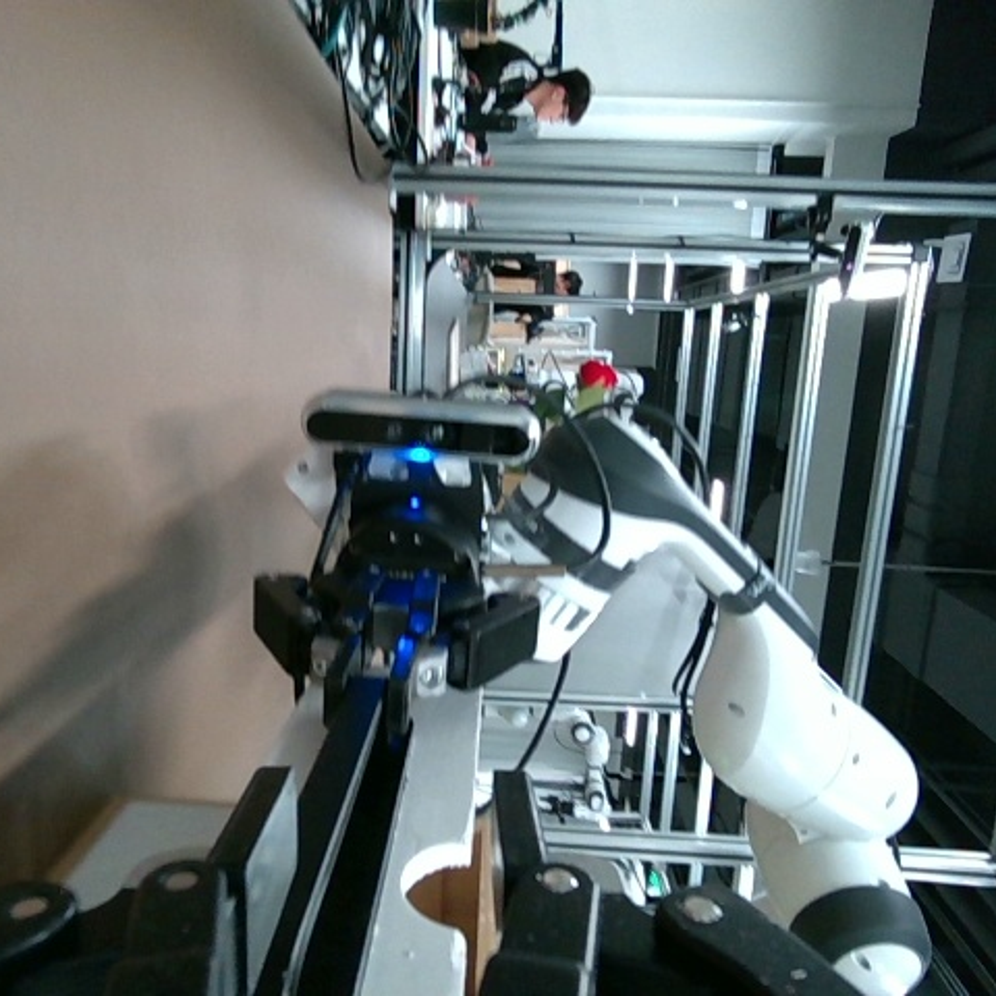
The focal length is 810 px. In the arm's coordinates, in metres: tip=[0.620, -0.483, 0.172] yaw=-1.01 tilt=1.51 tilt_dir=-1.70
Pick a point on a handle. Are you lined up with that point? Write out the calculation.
Handle: pixel (345, 810)
Spot straight below the gripper: left of the image
Offset right in the image ≈ 0.017 m
Offset up in the image ≈ -0.038 m
Image right, in the arm's axes = (cos(yaw), sin(yaw)) = (cos(-1.01), sin(-1.01)) = (0.532, -0.847)
Image up, in the arm's axes = (-sin(yaw), cos(yaw)) = (0.847, 0.532)
Move = offset right · image right + offset up · image up = 0.017 · (0.532, -0.847) + (-0.038) · (0.847, 0.532) = (-0.023, -0.035) m
New position = tip + move = (0.620, -0.483) + (-0.023, -0.035) = (0.597, -0.518) m
Distance to move = √((-0.023)² + (-0.035)²) = 0.042 m
Lined up (within 0.02 m)? 0.042 ≥ 0.02, so no
